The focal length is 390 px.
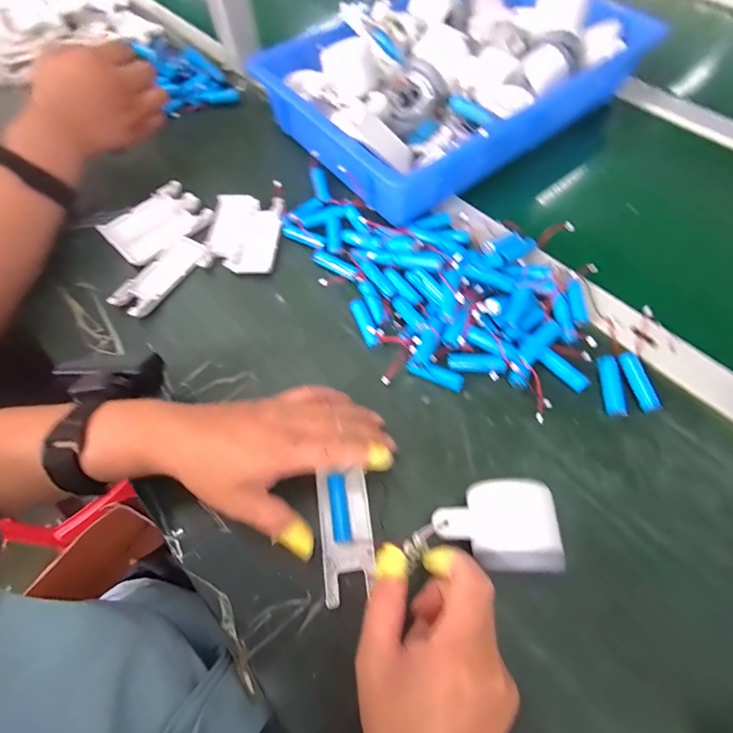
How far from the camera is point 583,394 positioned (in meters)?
0.345

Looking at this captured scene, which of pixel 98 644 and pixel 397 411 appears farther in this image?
pixel 397 411

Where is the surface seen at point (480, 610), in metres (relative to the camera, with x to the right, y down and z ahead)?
(0.063, 0.135, 0.213)

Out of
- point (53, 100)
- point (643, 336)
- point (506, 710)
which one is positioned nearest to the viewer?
point (506, 710)

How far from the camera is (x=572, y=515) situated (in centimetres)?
30.2

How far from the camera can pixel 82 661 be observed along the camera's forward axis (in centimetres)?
21.4

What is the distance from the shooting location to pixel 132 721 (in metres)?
0.211

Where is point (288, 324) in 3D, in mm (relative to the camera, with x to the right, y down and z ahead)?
(-79, -43, 394)

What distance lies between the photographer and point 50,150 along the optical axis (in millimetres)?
429

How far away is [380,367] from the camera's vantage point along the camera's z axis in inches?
14.08

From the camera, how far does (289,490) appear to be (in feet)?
1.035

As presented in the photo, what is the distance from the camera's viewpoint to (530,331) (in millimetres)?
361

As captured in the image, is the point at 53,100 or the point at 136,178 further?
the point at 136,178

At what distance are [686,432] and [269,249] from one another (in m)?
0.430

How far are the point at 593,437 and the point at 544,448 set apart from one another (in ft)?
0.140

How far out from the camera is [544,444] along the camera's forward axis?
32.5 centimetres

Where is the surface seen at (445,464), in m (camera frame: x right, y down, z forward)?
(0.066, 0.082, 0.321)

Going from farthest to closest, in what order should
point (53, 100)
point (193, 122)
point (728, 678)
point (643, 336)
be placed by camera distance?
point (193, 122) → point (53, 100) → point (643, 336) → point (728, 678)

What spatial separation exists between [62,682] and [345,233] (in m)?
0.406

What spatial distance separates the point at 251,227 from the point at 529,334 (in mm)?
318

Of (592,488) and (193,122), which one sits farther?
(193,122)

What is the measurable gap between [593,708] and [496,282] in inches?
12.96

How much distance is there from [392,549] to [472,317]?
0.694 feet
